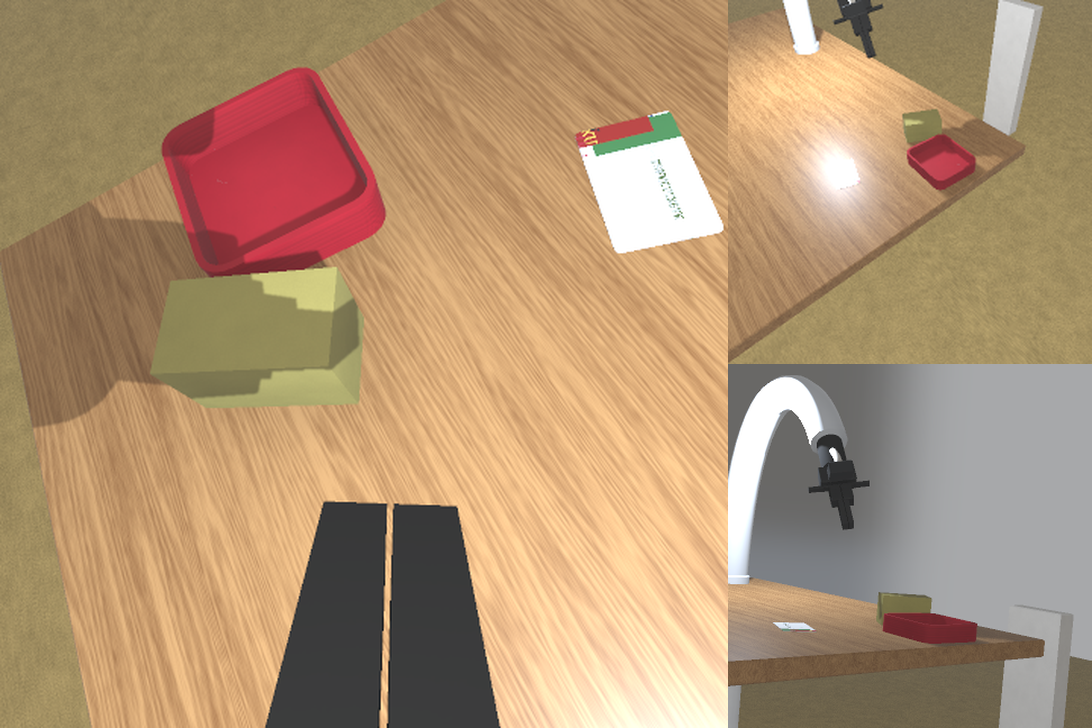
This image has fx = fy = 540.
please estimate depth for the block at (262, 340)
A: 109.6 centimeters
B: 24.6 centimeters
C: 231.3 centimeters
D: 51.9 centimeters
B
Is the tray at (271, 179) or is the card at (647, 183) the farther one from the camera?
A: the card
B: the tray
B
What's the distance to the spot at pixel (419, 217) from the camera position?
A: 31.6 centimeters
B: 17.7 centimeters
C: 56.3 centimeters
A
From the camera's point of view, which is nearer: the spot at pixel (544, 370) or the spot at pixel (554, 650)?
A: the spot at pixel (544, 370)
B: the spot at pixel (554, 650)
B
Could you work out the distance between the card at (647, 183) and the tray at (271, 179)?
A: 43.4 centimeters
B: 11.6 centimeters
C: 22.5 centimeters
C
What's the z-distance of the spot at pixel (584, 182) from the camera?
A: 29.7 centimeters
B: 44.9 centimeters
A
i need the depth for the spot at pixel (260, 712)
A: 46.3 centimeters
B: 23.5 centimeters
B
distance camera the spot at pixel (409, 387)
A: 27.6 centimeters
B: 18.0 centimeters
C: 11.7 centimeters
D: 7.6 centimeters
A
